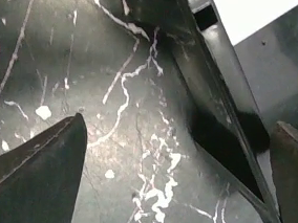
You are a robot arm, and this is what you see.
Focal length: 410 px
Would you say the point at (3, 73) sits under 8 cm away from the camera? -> No
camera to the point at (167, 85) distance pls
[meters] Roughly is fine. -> Approx. 0.22 m
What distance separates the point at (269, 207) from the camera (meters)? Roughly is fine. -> Approx. 0.16 m
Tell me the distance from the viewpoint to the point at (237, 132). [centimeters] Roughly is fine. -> Approx. 15 cm
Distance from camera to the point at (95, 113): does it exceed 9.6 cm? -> Yes
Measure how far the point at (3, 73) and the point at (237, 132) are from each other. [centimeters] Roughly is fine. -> Approx. 11 cm
